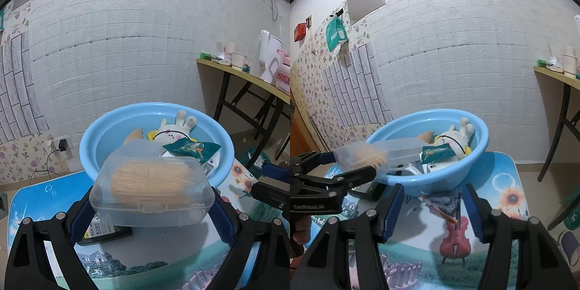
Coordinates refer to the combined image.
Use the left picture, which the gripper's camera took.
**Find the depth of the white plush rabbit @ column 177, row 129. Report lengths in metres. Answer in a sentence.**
The z-distance from the camera to the white plush rabbit @ column 177, row 129 is 0.275 metres.

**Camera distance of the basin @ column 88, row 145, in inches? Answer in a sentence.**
The basin @ column 88, row 145 appears at a camera distance of 8.2 inches.

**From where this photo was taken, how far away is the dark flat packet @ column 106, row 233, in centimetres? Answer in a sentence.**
The dark flat packet @ column 106, row 233 sits 15.7 centimetres from the camera.

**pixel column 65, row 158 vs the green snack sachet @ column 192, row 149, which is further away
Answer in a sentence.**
Comparing the green snack sachet @ column 192, row 149 and pixel column 65, row 158, the more distant object is pixel column 65, row 158.

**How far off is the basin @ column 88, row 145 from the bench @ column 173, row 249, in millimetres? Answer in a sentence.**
Measured in 3D, the distance from the bench @ column 173, row 249 to the basin @ column 88, row 145 is 208 millimetres.

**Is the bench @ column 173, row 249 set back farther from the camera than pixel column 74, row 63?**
no

